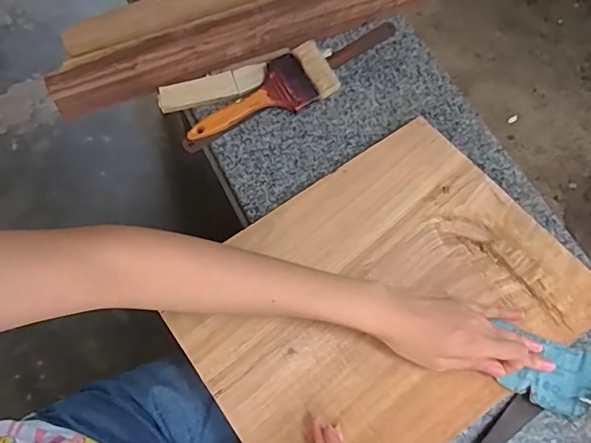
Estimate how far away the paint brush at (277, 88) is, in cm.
60.3
